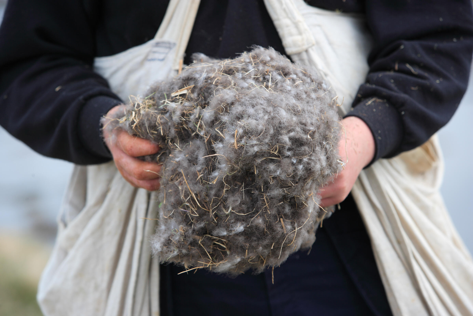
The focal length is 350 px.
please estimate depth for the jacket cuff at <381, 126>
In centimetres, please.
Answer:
45.4
